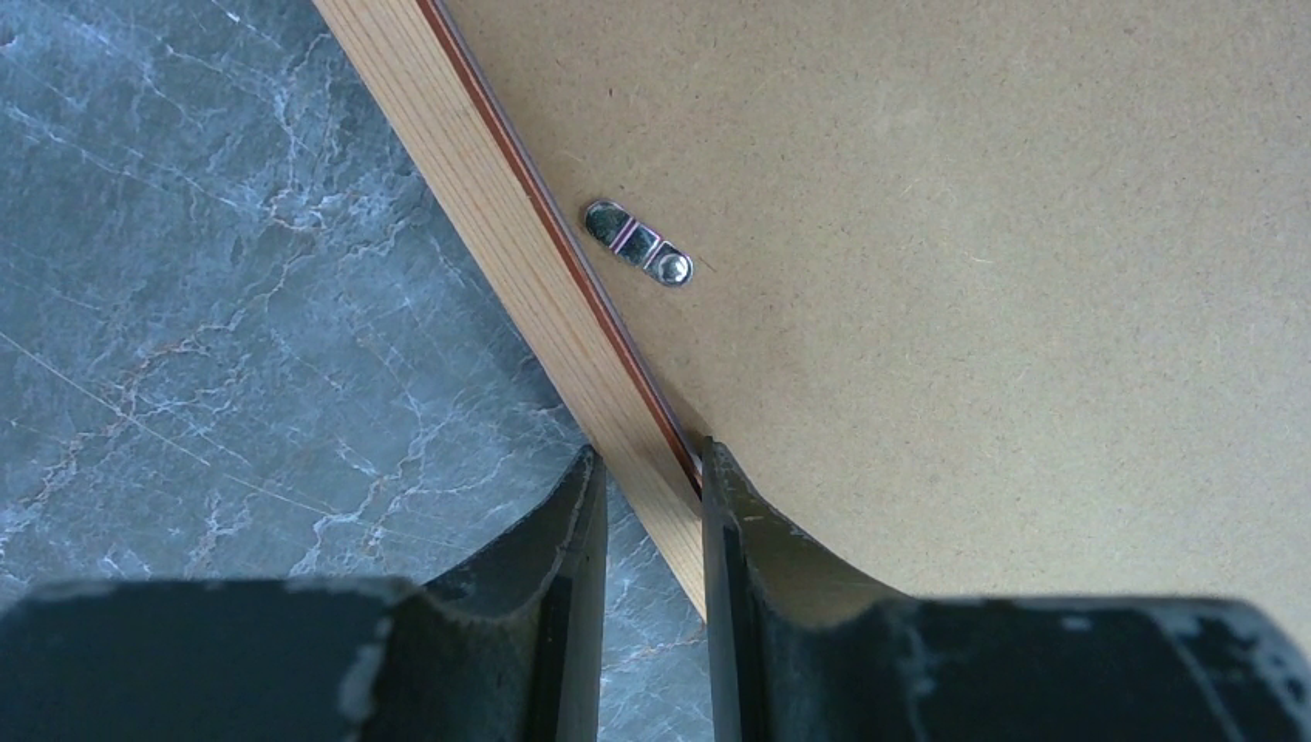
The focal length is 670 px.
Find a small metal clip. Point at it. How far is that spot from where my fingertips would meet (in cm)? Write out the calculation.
Where the fingertips would meet: at (657, 456), depth ≈ 14.9 cm
Small metal clip: at (620, 232), depth ≈ 13.6 cm
Forward = object depth - fingertip depth = 13.6 - 14.9 = -1.3 cm
Right of the fingertips ≈ -0.7 cm
Down from the fingertips ≈ -4.7 cm
Straight-line distance = √(forward² + right² + down²) = √((-1.3)² + (-0.7)² + (-4.7)²) = 4.9 cm
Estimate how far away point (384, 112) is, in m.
0.114
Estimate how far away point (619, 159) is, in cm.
13.1
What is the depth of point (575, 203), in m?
0.134
